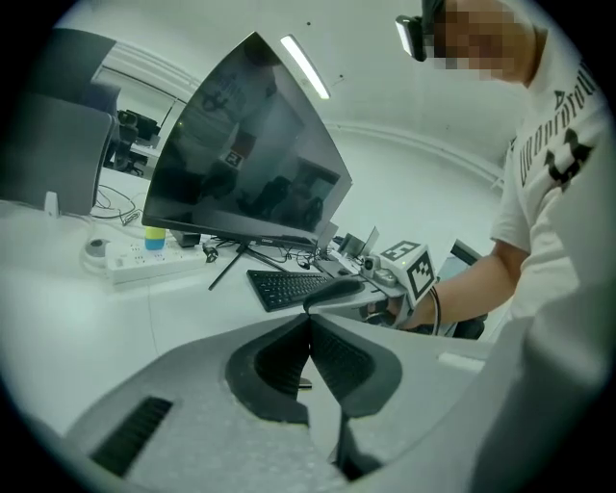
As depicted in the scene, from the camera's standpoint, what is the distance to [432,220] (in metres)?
1.80

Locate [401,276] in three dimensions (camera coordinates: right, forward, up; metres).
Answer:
(0.123, 0.169, -0.045)

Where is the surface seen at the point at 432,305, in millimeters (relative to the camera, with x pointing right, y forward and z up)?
(217, 196, -110)

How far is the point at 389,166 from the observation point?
2.20m

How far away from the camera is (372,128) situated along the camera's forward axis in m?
2.10

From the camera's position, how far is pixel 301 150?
32.9cm

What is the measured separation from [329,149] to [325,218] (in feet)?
0.97

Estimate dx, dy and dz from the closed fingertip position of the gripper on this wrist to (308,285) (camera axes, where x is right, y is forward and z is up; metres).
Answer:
(-0.008, 0.399, -0.100)

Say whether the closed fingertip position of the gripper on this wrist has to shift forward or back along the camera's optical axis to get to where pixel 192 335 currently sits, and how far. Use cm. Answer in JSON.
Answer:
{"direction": "forward", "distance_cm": 6.1}

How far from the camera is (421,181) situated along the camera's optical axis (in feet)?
6.27

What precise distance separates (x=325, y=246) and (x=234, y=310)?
2.938 feet

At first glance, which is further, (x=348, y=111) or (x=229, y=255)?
(x=348, y=111)

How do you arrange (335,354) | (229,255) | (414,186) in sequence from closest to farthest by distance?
1. (335,354)
2. (229,255)
3. (414,186)

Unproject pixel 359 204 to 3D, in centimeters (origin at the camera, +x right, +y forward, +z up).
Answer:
(90.4, 245.1, 68.0)

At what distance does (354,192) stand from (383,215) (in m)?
0.68

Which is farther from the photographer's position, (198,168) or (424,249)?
(198,168)

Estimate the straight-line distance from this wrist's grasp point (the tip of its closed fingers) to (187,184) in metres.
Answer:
0.27

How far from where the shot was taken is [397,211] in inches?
82.63

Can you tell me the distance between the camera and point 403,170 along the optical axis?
2.07m

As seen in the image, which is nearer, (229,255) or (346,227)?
(229,255)

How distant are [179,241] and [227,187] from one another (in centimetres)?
18.8

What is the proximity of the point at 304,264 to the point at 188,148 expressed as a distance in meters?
0.63

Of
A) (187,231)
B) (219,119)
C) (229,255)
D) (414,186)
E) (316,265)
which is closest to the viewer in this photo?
(219,119)

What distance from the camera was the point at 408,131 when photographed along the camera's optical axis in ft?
5.71

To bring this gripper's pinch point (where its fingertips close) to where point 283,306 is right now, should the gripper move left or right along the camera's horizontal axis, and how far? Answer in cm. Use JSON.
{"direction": "left", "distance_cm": 7.1}

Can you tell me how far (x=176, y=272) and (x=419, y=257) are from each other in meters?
0.45

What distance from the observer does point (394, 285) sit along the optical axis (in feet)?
0.59
